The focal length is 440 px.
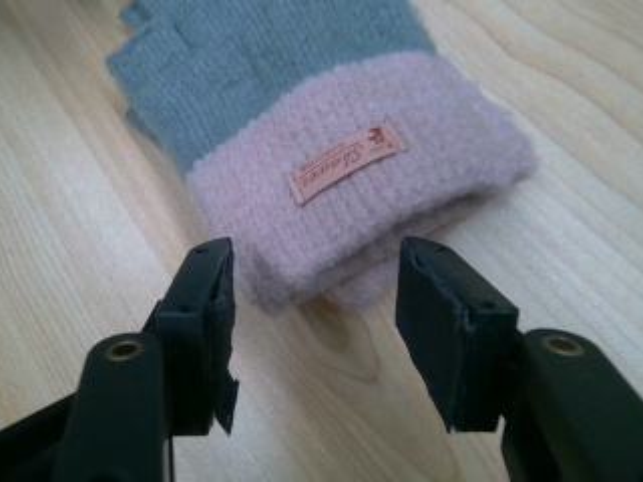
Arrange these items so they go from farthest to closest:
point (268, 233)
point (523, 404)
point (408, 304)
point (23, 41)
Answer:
1. point (23, 41)
2. point (268, 233)
3. point (408, 304)
4. point (523, 404)

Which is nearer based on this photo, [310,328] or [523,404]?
[523,404]

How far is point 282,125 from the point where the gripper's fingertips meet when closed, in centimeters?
4.3

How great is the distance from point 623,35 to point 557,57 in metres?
0.02

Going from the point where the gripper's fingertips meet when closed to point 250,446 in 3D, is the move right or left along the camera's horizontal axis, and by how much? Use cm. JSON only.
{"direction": "left", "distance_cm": 2.1}

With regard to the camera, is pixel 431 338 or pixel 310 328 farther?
pixel 310 328

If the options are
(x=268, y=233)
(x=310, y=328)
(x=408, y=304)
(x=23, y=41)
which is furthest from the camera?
(x=23, y=41)

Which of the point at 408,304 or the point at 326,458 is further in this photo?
the point at 326,458

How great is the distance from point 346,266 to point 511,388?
62 mm

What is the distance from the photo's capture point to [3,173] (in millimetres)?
163

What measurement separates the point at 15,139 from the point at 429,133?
162 mm

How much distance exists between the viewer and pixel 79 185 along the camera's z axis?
0.16m

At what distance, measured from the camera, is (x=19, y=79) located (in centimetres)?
17.4

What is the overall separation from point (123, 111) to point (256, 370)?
113 mm

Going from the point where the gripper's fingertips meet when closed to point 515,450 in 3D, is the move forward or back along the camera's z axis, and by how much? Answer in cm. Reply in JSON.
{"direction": "back", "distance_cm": 4.3}

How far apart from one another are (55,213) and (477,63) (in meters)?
0.17

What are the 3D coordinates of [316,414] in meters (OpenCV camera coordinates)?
(-0.002, 0.054, 0.137)

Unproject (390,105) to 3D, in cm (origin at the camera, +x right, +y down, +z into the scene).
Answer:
(1.8, -3.6, 11.9)

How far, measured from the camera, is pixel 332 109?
0.12m

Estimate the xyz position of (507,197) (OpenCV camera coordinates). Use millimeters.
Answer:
(61, -14, 151)

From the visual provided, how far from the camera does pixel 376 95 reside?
120 mm

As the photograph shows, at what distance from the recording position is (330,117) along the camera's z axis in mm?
120

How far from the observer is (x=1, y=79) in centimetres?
17.4

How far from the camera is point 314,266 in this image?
11.3cm

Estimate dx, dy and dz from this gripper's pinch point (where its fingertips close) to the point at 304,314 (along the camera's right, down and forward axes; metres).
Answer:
(-0.004, 0.018, 0.032)

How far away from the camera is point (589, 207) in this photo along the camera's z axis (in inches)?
5.87
